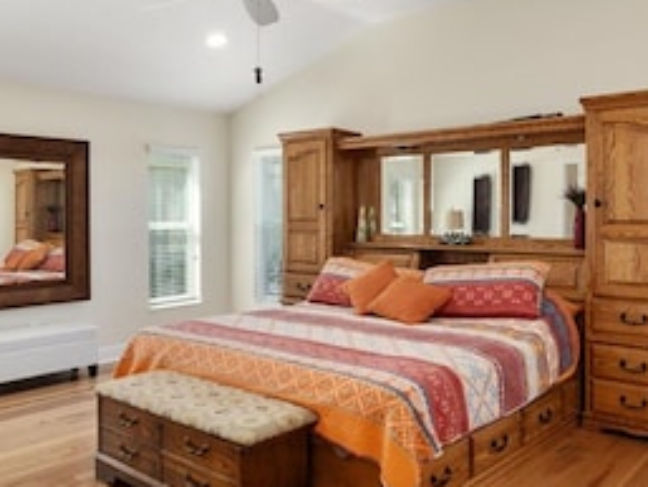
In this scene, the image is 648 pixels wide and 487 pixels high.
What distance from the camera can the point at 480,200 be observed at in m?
5.00

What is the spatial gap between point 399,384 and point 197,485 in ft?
3.20

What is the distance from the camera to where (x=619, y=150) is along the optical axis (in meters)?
3.91

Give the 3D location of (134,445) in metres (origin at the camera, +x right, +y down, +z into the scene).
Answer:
(-0.91, 0.96, 3.12)

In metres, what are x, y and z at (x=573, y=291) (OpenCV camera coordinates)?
(1.69, 0.31, 4.43)

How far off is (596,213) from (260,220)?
3617 mm

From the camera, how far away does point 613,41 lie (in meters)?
4.35

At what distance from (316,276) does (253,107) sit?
214 cm

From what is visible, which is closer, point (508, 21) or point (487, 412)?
point (487, 412)

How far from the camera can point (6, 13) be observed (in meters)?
4.24

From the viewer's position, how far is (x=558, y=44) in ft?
15.1

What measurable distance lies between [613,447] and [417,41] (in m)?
3.42

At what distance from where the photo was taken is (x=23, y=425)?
4.19m

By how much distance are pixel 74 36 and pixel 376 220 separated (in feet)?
9.28

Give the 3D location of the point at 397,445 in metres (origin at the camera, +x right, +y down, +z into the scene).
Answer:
(0.29, 0.80, 2.61)

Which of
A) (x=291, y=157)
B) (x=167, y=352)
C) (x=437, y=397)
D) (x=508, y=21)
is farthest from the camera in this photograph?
(x=291, y=157)

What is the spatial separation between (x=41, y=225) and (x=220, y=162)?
2.05 metres

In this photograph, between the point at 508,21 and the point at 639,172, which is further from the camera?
the point at 508,21

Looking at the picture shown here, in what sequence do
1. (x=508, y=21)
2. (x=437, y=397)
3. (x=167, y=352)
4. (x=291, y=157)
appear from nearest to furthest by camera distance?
(x=437, y=397) → (x=167, y=352) → (x=508, y=21) → (x=291, y=157)

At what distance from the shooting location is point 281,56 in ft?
19.2

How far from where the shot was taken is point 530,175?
4.73m

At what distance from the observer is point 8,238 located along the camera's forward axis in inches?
208
